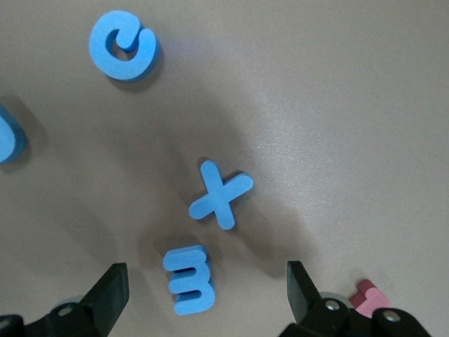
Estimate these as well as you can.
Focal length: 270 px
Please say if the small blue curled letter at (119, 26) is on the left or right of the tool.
Left
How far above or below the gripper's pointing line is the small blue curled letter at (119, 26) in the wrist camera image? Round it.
13 cm up
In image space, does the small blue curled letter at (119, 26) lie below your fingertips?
No
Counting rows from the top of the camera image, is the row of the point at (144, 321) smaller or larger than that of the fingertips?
Larger
